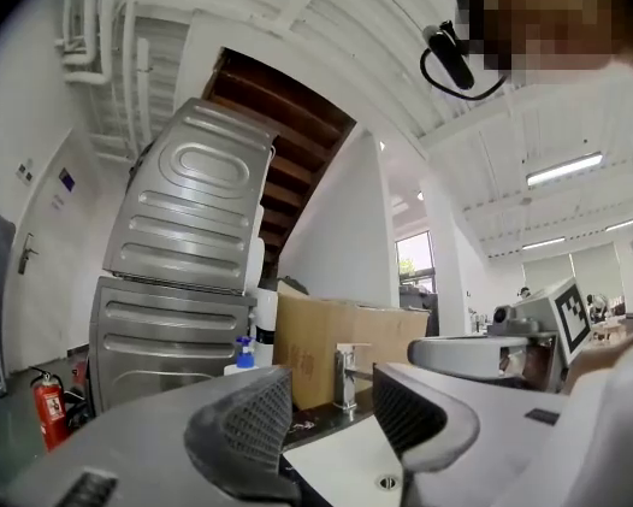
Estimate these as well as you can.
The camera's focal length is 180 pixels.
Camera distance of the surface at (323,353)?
Maybe 52.4cm.
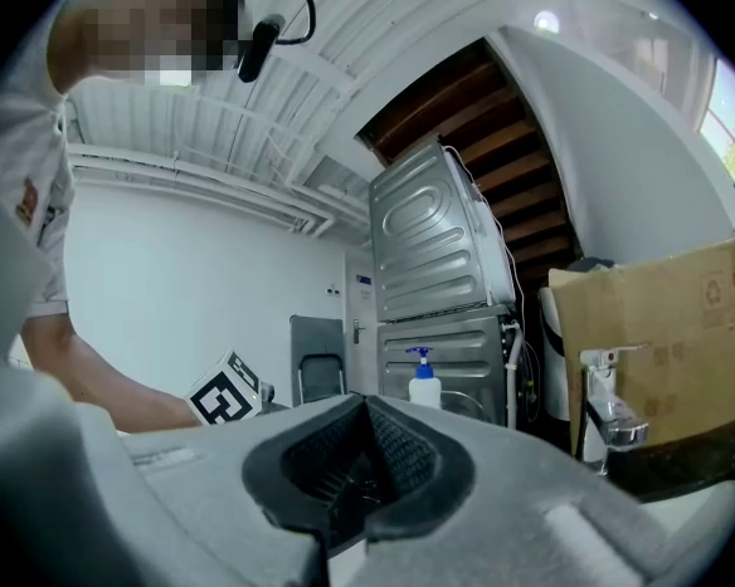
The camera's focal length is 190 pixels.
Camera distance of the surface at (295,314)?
Maybe 192.3cm.
